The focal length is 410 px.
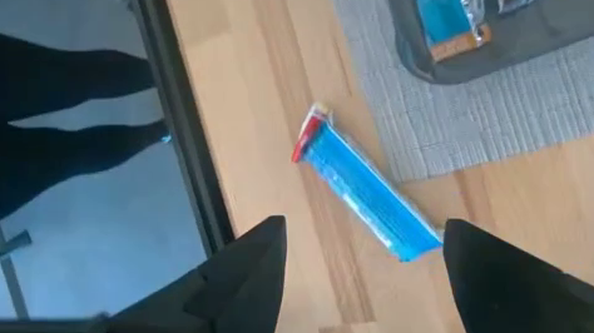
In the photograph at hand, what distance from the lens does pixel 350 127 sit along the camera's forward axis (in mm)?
275

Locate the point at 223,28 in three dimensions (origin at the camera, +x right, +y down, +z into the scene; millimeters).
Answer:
(-53, -102, 302)

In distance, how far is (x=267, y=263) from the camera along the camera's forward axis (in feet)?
0.264

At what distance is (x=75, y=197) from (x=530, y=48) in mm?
1564

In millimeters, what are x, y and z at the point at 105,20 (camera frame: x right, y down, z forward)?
(-599, -460, 1318)

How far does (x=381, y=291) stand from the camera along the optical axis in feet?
0.927

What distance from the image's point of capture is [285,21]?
0.926ft

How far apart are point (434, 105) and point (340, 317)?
6.59 inches

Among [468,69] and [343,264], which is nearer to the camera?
[468,69]

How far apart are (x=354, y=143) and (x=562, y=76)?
129 mm

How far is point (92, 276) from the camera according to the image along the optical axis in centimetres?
151.4

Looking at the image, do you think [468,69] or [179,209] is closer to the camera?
[468,69]

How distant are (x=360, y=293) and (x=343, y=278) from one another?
0.016 m

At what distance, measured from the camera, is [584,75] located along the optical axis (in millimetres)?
215

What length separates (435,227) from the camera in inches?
10.22

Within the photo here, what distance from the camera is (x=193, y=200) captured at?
33.1 cm

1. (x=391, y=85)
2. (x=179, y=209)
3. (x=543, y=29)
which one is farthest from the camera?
(x=179, y=209)

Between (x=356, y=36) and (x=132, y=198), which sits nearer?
(x=356, y=36)

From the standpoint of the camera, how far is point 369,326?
0.952ft

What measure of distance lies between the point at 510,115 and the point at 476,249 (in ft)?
0.604

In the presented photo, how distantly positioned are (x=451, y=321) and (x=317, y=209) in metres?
0.119

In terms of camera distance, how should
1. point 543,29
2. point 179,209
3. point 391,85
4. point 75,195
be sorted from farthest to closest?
point 75,195 → point 179,209 → point 391,85 → point 543,29

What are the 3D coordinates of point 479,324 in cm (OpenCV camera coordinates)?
(3.6, 3.2, 7.8)
